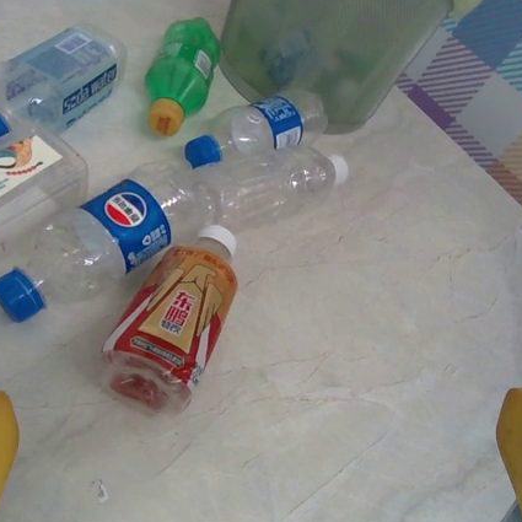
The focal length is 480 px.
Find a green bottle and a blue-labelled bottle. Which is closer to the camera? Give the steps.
Green bottle: at (178, 77), depth ≈ 43.5 cm
Blue-labelled bottle: at (55, 81), depth ≈ 37.4 cm
Comparison: 37.4 < 43.5
Answer: blue-labelled bottle
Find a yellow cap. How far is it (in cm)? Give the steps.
Location: (165, 118)
Opposite edges: (166, 98), (166, 135)
Span in the image = 135 - 98 = 37 px
True span ≈ 3.2 cm
Depth = focal length × true span / span in the image = 480 × 3.2 / 37 = 41.5 cm
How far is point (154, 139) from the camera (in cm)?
45.4
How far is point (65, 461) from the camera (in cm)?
26.7
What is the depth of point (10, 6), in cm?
50.1
